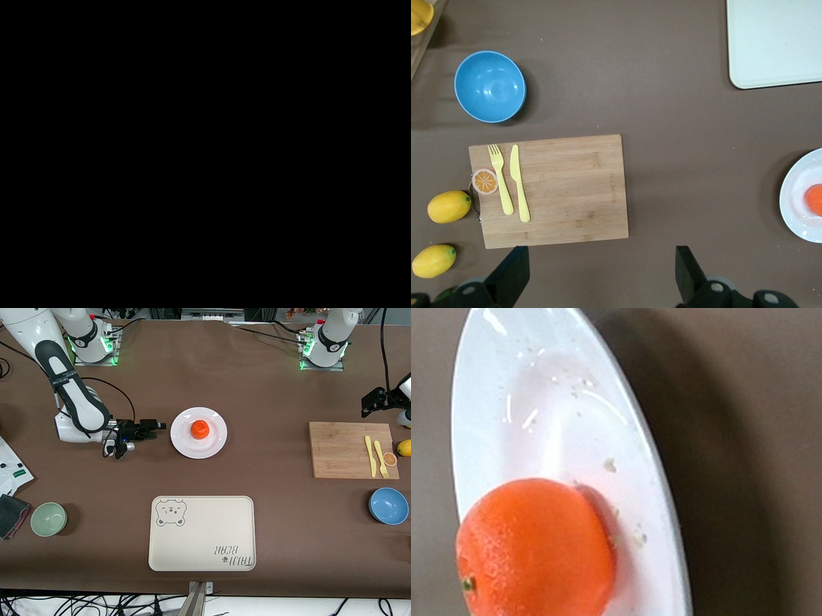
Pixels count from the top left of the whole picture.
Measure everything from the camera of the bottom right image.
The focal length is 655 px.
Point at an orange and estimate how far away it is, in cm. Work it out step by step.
Position in the image: (534, 562)
Endpoints: (462, 582), (612, 542)
Size in pixels = √((612 − 462)² + (582 − 542)²) = 155 px
Physical size ≈ 6.6 cm
Depth = focal length × physical size / size in pixels = 655 × 6.6 / 155 = 27.9 cm
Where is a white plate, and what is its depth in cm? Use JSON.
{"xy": [546, 399], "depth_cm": 30.7}
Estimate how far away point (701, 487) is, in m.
0.234
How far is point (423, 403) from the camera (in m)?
0.543
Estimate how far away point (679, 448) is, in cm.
24.2
